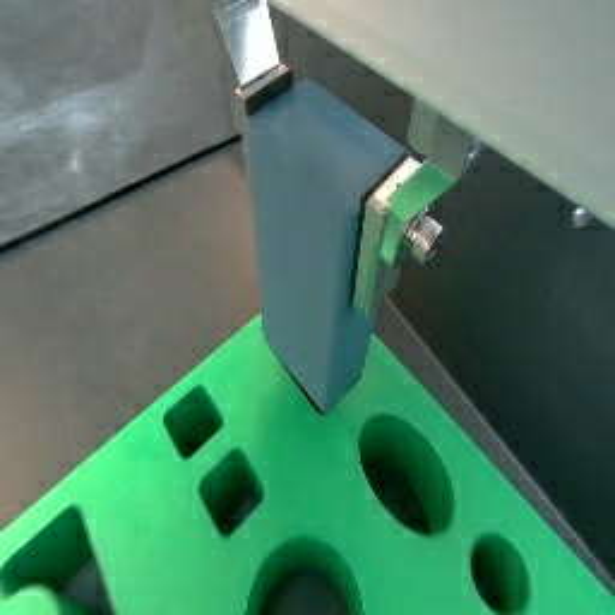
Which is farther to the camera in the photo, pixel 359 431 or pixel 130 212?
pixel 130 212

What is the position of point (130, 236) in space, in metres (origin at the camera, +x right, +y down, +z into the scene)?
(-0.163, -0.051, 0.358)

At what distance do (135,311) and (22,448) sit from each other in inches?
4.16

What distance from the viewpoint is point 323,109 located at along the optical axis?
0.416ft

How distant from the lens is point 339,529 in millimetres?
183

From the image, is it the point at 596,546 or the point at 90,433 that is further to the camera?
the point at 90,433

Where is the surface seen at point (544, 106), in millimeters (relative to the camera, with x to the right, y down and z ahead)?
(41, -26, 63)

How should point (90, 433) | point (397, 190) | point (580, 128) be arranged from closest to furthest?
point (580, 128), point (397, 190), point (90, 433)

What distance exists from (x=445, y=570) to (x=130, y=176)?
0.38 meters

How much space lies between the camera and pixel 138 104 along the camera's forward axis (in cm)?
39.1

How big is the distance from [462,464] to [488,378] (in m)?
0.08

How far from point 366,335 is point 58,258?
1.018 ft

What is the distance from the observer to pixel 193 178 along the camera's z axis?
40.0 cm

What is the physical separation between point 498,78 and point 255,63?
8.2 cm

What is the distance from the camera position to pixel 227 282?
0.33 meters

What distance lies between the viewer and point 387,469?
247mm

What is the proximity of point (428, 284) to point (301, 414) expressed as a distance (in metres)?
0.13

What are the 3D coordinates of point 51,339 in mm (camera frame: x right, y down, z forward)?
(-201, 20, 301)

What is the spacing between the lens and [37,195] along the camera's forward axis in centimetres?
35.5

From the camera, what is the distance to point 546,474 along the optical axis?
0.773ft

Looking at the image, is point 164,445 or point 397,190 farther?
point 164,445

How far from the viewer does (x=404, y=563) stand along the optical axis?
0.574ft

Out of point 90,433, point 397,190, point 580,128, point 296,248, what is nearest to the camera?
point 580,128
